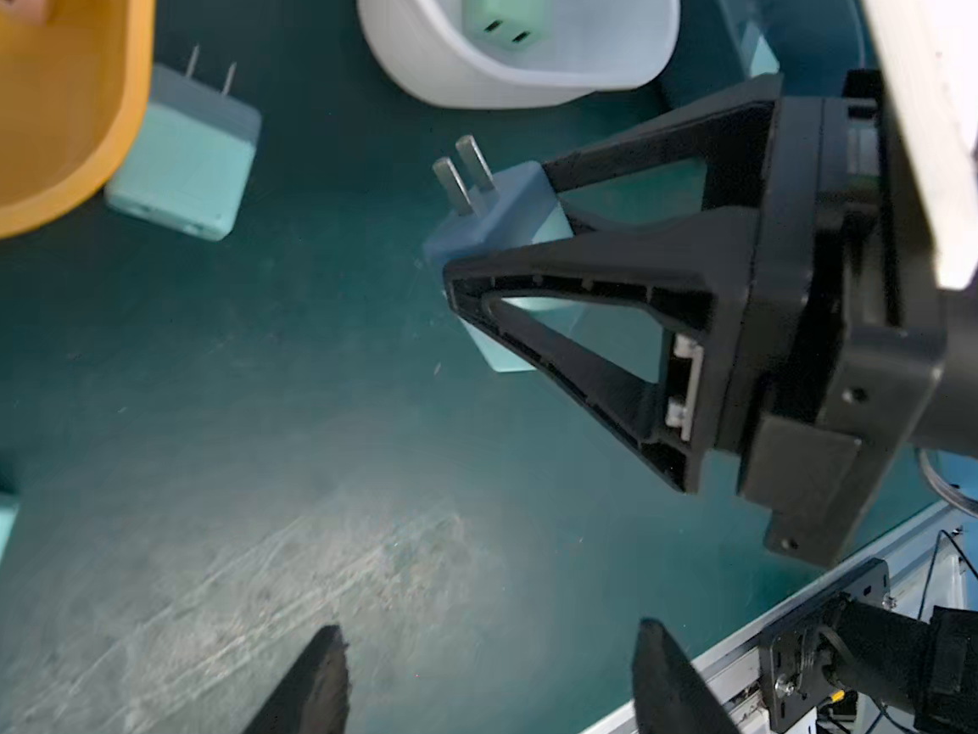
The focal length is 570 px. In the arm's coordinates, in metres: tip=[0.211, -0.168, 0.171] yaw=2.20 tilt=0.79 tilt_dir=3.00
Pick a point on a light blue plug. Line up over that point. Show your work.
Light blue plug: at (176, 185)
Spot straight below the gripper: (260, 459)
Offset right in the image ≈ -0.035 m
Offset up in the image ≈ 0.093 m
Image right, in the arm's axes = (cos(yaw), sin(yaw)) = (cos(2.20), sin(2.20)) = (-0.589, 0.808)
Image up, in the arm's axes = (-sin(yaw), cos(yaw)) = (-0.808, -0.589)
Move = offset right × image right + offset up × image up = -0.035 × (-0.589, 0.808) + 0.093 × (-0.808, -0.589) = (-0.055, -0.083) m
Goal = tip + move = (0.211, -0.168) + (-0.055, -0.083) = (0.156, -0.251) m
Length of the move = √((-0.055)² + (-0.083)²) = 0.100 m
Lined up to begin with (within 0.02 m)? 0.100 ≥ 0.02, so no
